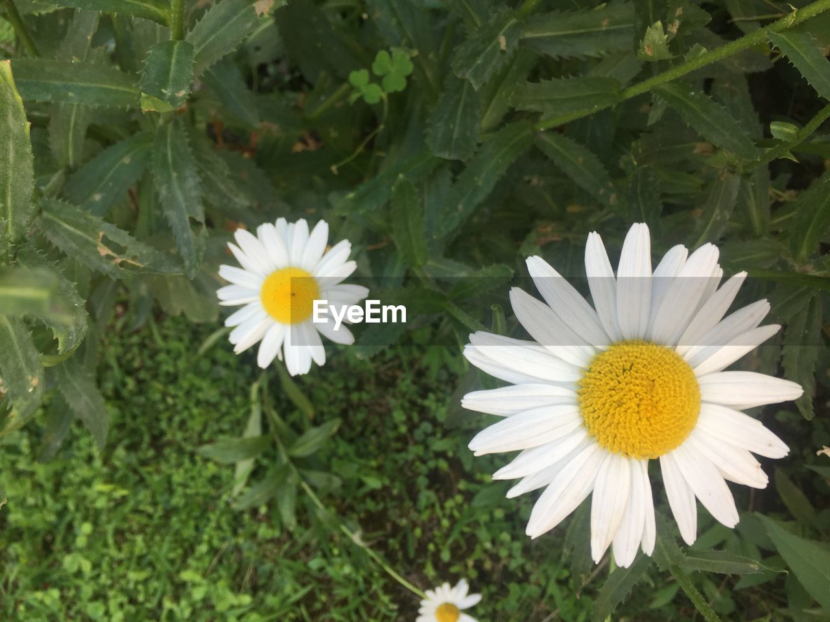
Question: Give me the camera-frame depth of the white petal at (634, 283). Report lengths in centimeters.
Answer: Roughly 19.5 cm from the viewpoint.

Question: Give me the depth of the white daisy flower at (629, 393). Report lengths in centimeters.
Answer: Roughly 19.5 cm from the viewpoint.

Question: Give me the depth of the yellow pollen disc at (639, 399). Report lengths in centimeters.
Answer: Roughly 19.4 cm from the viewpoint.

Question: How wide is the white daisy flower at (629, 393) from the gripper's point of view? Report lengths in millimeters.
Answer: Just about 72 mm.

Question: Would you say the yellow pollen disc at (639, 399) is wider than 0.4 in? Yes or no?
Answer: yes

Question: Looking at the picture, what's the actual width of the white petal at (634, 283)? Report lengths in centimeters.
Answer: Close to 0.7 cm.

